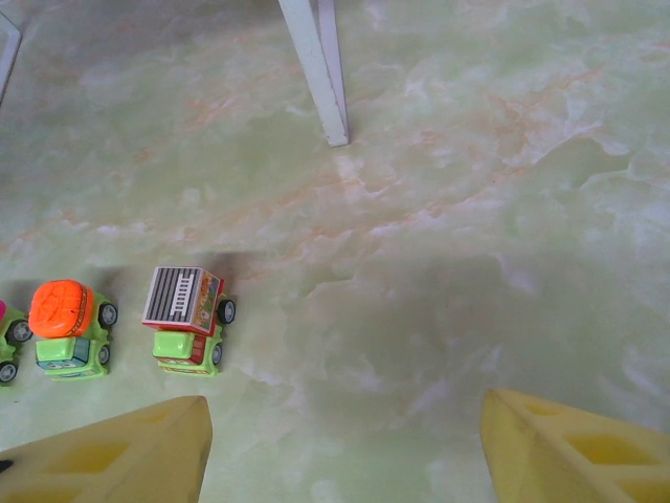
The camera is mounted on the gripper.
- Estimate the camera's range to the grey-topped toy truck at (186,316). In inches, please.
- 7.4 in
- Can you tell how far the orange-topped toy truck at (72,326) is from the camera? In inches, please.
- 8.0 in
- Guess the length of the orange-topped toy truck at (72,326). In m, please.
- 0.052 m
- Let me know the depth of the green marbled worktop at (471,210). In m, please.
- 0.220 m
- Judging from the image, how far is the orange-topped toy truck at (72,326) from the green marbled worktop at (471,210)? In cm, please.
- 21.5 cm
